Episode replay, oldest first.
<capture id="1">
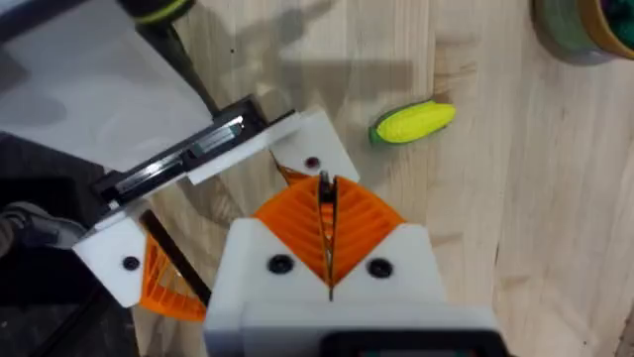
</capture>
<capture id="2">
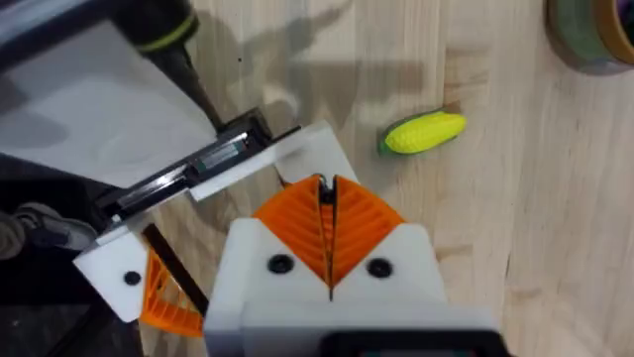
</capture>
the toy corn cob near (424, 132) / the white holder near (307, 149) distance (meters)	0.19
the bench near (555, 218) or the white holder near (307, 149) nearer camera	white holder
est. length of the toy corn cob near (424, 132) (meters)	0.09
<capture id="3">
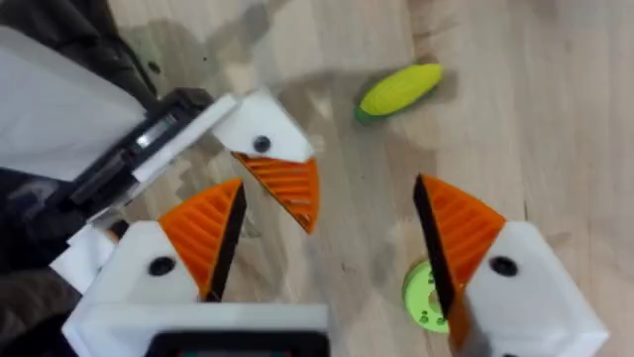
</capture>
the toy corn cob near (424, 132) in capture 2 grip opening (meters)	0.04
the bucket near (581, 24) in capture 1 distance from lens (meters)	0.31
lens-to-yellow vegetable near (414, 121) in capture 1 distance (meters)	0.37
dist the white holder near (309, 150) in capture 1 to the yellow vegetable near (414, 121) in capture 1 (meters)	0.18
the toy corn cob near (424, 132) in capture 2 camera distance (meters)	0.36
